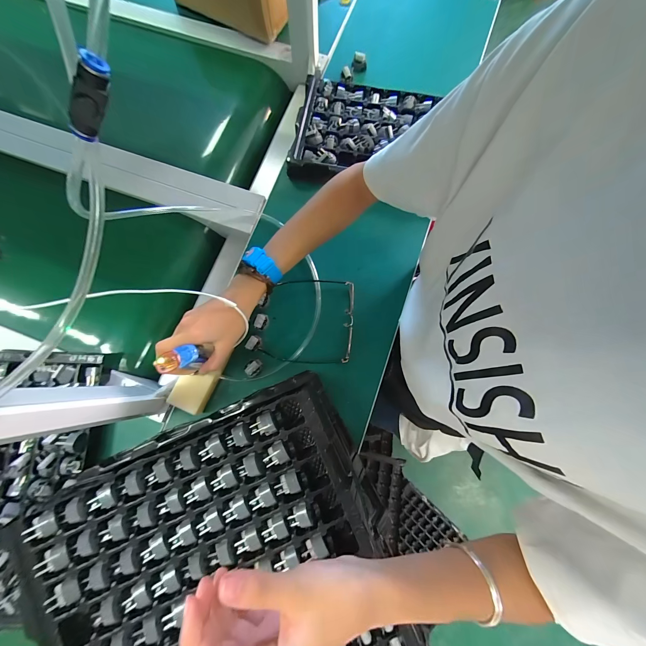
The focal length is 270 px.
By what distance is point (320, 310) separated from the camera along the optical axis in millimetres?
465

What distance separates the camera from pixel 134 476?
0.31 meters

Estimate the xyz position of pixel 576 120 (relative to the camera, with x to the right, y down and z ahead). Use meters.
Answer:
(0.159, -0.127, 0.170)

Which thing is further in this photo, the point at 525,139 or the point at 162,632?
the point at 162,632

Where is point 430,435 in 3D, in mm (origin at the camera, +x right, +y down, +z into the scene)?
(195, 203, 492)

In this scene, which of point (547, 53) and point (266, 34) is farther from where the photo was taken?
point (266, 34)

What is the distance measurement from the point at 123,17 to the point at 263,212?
1.899ft

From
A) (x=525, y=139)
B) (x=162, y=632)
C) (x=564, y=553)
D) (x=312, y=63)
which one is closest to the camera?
(x=525, y=139)

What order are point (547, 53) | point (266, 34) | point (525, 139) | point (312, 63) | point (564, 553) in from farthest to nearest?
point (266, 34) > point (312, 63) > point (564, 553) > point (525, 139) > point (547, 53)

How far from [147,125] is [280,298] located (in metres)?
0.65

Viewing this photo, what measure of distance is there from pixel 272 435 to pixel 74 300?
227 mm

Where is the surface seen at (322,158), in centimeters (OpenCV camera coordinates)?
(0.0, -29.2, 48.3)

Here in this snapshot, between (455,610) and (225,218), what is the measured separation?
1.895 ft

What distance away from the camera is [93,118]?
169 mm

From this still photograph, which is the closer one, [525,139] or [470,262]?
[525,139]

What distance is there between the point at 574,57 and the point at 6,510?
0.75 meters

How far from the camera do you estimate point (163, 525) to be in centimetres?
30.4

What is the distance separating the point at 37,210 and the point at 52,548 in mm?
588

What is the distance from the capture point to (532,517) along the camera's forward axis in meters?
0.30

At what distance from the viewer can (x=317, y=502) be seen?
1.036ft

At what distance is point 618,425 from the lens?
0.17 metres

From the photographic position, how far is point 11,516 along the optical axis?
0.37m

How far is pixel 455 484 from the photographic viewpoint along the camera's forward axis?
108.2cm
